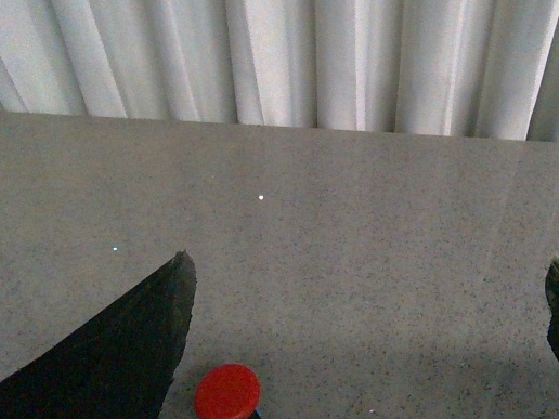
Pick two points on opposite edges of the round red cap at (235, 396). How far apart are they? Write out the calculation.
True size ~ 3.7 cm
Endpoints: (195, 396), (259, 396)
Apparent size = 259 - 195 = 64 px
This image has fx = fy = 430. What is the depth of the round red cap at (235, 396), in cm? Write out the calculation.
Distance from the camera = focal length * true size / apparent size = 430 * 3.7 / 64 = 24.9 cm
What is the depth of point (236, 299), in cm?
40.3
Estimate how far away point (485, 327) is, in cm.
37.5
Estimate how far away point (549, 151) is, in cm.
66.5
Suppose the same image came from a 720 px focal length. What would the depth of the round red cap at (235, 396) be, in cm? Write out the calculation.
Distance from the camera = focal length * true size / apparent size = 720 * 3.7 / 64 = 41.6 cm
